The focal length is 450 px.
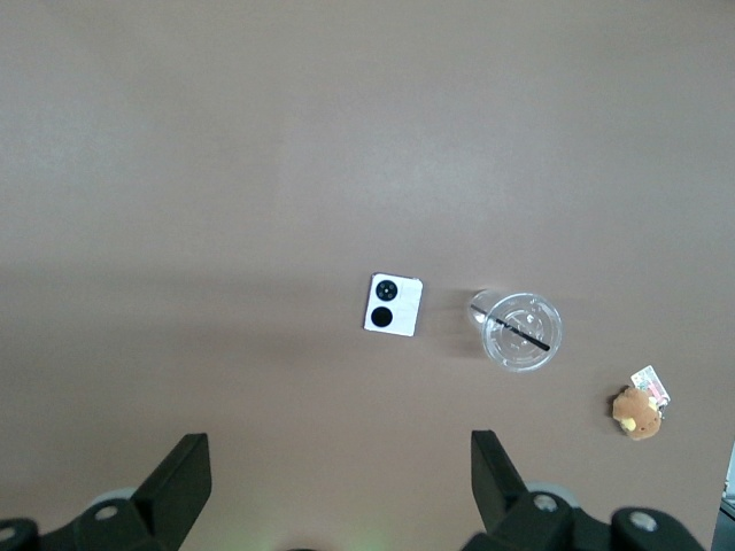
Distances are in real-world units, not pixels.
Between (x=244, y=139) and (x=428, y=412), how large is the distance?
48.8cm

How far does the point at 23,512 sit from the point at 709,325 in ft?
3.604

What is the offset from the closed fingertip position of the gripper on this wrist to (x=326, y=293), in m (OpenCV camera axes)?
(-0.053, -0.036, 0.492)

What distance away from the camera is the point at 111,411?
666mm

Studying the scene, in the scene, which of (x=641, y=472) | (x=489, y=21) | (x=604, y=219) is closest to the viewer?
(x=489, y=21)

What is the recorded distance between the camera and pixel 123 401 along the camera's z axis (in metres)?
0.664

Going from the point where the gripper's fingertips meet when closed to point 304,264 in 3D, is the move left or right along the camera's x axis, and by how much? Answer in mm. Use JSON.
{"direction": "left", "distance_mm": 84}

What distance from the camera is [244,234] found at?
64.1cm

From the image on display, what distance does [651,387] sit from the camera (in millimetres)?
692

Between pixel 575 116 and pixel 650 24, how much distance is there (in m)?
0.161

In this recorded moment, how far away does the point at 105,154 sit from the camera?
2.031 feet

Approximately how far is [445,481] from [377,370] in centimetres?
21.4

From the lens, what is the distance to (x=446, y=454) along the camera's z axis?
0.695 meters

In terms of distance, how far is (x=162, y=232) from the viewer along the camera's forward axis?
636mm

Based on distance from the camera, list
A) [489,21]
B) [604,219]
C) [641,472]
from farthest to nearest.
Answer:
[641,472] → [604,219] → [489,21]

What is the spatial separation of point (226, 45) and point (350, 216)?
0.289 m

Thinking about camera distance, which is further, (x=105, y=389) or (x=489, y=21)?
(x=105, y=389)

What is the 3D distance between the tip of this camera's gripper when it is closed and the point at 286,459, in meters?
0.581

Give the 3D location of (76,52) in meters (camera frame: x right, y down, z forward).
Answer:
(-0.401, -0.308, 0.601)

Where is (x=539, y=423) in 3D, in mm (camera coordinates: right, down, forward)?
(265, 229, 694)

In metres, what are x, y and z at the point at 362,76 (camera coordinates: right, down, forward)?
(-0.011, -0.281, 0.619)

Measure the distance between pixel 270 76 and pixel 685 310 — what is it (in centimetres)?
70.9

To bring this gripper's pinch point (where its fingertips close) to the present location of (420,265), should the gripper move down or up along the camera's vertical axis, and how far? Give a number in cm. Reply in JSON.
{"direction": "up", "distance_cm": 7.7}

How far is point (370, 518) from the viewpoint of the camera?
0.704 meters

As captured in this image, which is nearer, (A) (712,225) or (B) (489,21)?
(B) (489,21)

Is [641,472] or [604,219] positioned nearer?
[604,219]

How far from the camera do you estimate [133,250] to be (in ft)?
2.090
